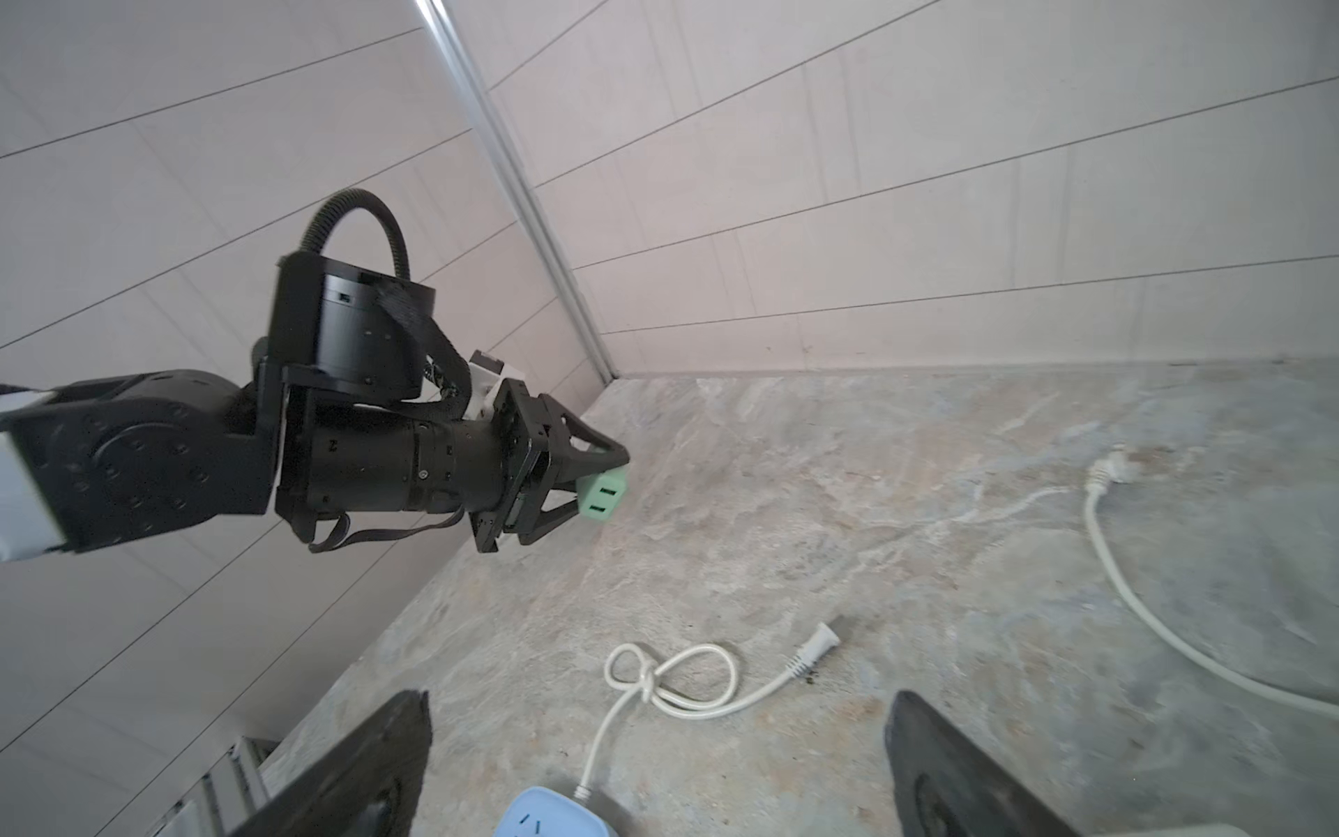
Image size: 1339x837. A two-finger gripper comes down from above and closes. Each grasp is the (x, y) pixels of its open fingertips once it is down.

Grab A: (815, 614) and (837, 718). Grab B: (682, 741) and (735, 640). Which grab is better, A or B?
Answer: B

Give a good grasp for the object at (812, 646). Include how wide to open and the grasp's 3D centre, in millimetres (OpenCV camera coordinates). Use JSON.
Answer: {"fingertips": [[706, 638], [709, 736]], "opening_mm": 77, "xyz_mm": [48, 183, 386]}

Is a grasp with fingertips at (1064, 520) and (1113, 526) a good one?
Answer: Yes

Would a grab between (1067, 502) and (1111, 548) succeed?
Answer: No

